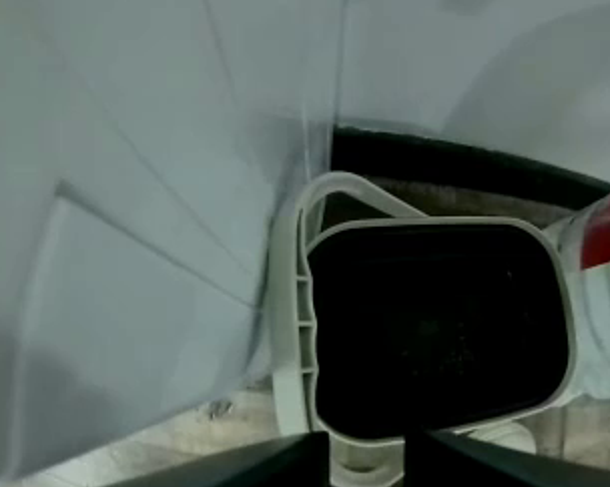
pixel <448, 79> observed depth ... 28 centimeters
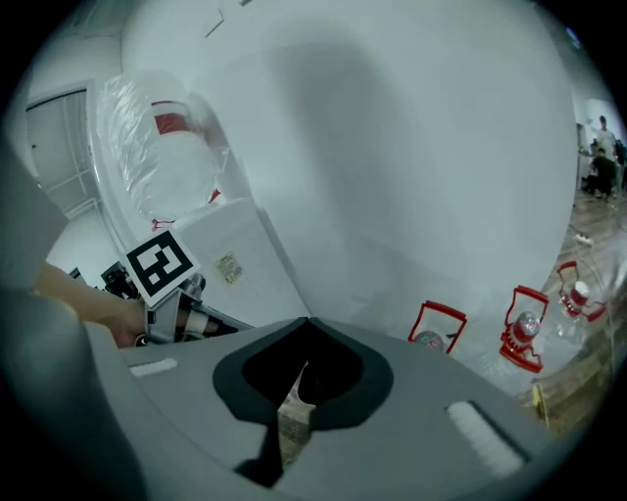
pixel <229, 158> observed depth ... 34 centimeters
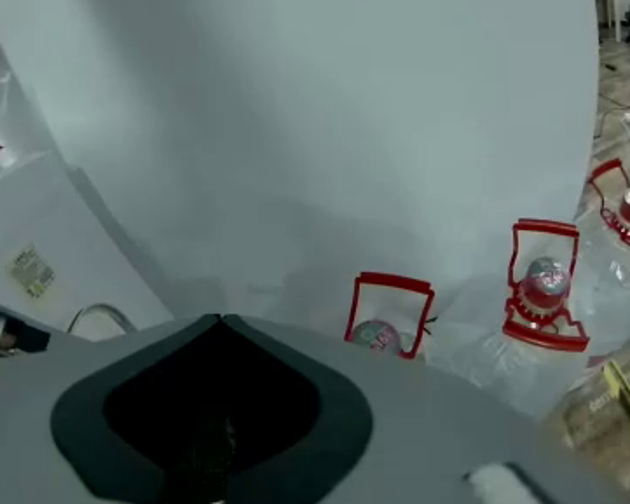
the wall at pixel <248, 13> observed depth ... 22 centimeters
